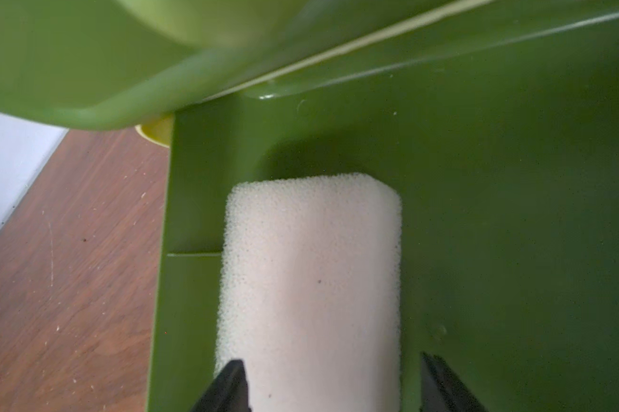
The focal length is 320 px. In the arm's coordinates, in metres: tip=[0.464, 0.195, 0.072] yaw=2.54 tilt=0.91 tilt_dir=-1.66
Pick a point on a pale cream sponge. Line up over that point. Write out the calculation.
Pale cream sponge: pixel (309, 290)
Spot straight below the gripper: (343, 367)
Offset right in the picture ≈ -0.011 m
Offset up in the picture ≈ 0.023 m
Picture right, in the arm's axes = (cos(yaw), sin(yaw)) = (cos(2.54), sin(2.54)) = (-0.824, 0.566)
Picture up, in the arm's axes = (-sin(yaw), cos(yaw)) = (-0.566, -0.824)
Move = offset right · picture right + offset up · picture up = -0.011 · (-0.824, 0.566) + 0.023 · (-0.566, -0.824) = (-0.004, -0.025) m
New position = tip + move = (0.464, 0.195) + (-0.004, -0.025) = (0.460, 0.170) m
Length of the move = √((-0.004)² + (-0.025)²) = 0.025 m
Lined up already (within 0.02 m)? 0.025 ≥ 0.02, so no
